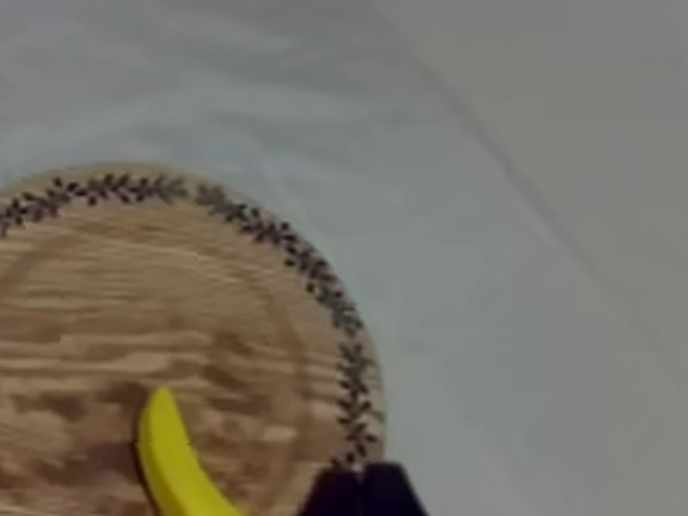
Query: camera to the banana at x=188, y=497 distance pls
I need it in centimeters.
Result: 41.8 cm
Query: Work out how far the spot at pixel x=26, y=164 is from the camera's viewpoint. I need it in centimeters.
Result: 52.1 cm
Query: From where the camera sits, does the spot at pixel x=76, y=355 lie nearer than the spot at pixel x=456, y=224?
Result: Yes
Query: How much is the distance from the banana at x=188, y=497 to the board at x=56, y=366? I need it in centimeters.
Result: 11.5 cm
Query: Camera distance of the board at x=56, y=366? I need it in centimeters.
Result: 46.3 cm
Query: The spot at pixel x=56, y=482 — depth? I need it in centimeters.
Result: 42.8 cm
Query: Compute the depth of the spot at pixel x=579, y=222 in camera coordinates. I need it in centimeters.
Result: 66.5 cm
